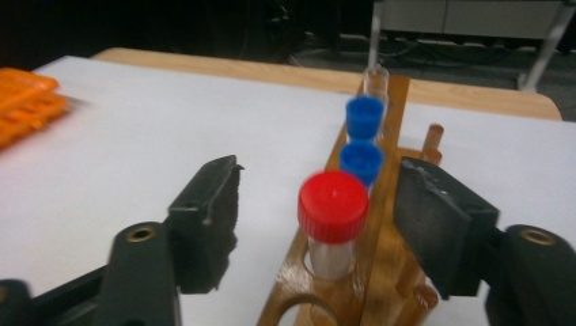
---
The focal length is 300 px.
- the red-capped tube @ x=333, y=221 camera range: 3.3 in
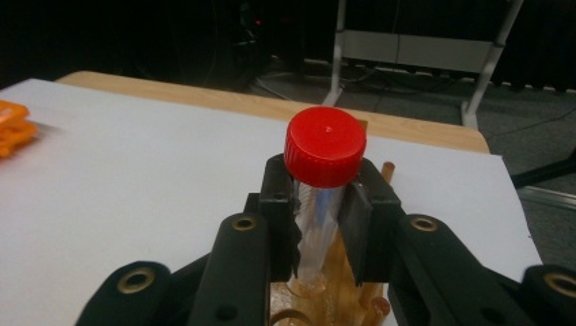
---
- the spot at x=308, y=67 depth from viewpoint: 84.5 in
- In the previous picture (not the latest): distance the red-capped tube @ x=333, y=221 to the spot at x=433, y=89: 15.4 in
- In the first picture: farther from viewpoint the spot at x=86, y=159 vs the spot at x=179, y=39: the spot at x=179, y=39
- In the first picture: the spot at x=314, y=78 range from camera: 18.1 in
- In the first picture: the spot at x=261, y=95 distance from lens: 15.6 in
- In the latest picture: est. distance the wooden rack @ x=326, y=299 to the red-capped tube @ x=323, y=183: 3.4 in
